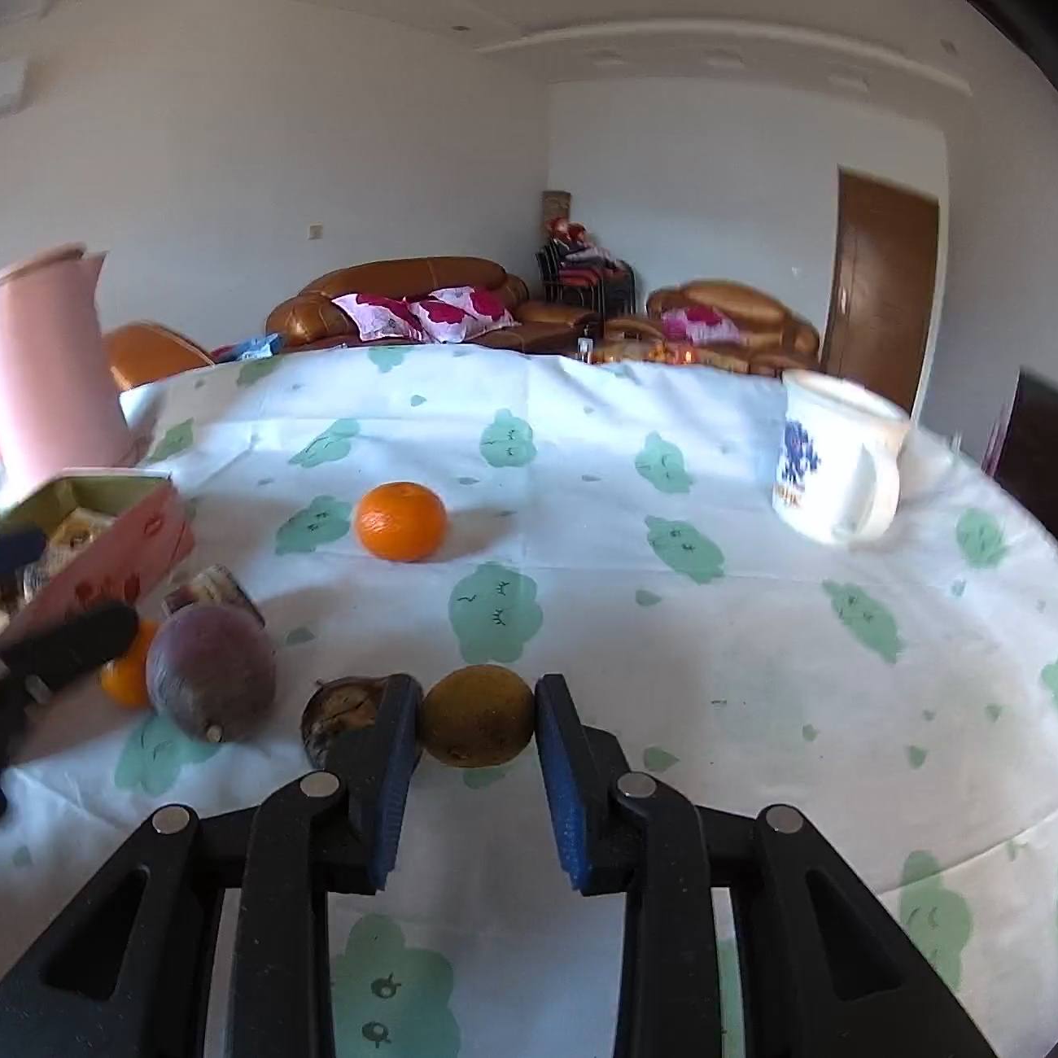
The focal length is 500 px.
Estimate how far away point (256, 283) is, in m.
2.259
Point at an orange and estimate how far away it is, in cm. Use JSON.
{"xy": [400, 519], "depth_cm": 24.8}
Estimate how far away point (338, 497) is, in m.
0.322
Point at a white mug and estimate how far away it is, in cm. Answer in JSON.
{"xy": [839, 475], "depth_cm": 24.6}
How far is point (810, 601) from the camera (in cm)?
22.7
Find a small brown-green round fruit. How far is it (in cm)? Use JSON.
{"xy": [477, 718], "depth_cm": 10.9}
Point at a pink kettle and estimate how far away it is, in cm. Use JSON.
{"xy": [61, 383], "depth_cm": 29.6}
